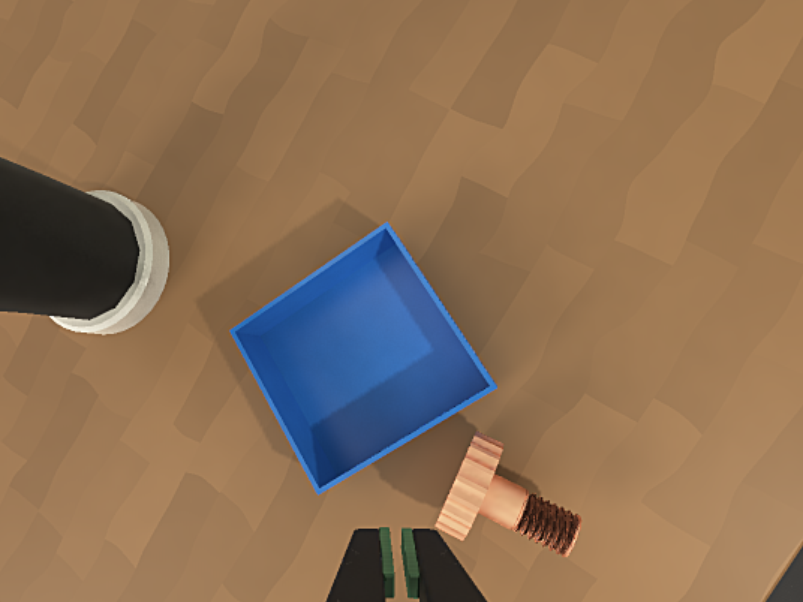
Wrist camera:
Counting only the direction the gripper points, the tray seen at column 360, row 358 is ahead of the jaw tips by 17 centimeters.
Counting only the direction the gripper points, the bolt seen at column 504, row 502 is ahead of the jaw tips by 10 centimeters.
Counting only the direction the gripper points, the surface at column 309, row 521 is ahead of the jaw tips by 15 centimeters.
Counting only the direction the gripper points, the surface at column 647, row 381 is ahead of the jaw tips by 13 centimeters.
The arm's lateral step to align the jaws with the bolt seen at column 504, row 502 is 6 centimeters to the right.
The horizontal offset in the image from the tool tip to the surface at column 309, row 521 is 3 centimeters to the left.
